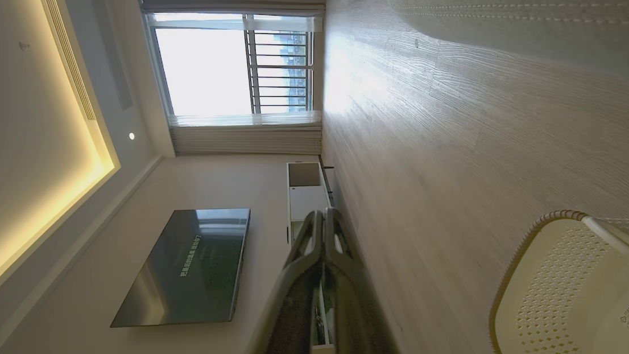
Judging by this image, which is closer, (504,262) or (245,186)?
(504,262)

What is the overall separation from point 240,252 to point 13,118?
186.8cm

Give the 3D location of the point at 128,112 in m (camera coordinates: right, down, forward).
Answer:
(-2.055, -0.714, 3.129)

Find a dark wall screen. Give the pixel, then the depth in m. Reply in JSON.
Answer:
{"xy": [186, 267], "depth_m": 2.022}

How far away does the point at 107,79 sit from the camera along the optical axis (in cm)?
279.2

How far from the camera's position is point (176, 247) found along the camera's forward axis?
2.19 meters

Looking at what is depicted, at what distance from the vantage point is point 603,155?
40.8 cm

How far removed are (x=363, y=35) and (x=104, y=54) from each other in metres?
2.60

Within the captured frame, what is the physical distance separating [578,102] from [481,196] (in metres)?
0.31

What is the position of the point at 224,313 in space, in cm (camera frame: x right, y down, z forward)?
(-54.3, 82.4, 172.2)

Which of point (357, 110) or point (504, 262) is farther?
point (357, 110)

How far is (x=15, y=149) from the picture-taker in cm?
197.5

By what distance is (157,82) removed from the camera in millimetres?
3230

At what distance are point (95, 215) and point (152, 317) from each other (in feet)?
4.92

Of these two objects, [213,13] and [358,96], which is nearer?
[358,96]

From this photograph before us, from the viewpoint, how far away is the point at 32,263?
6.602 ft

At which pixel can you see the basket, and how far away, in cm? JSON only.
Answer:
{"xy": [572, 287], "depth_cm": 40.7}

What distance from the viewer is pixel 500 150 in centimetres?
62.2

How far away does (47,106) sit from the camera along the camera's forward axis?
2.22 metres
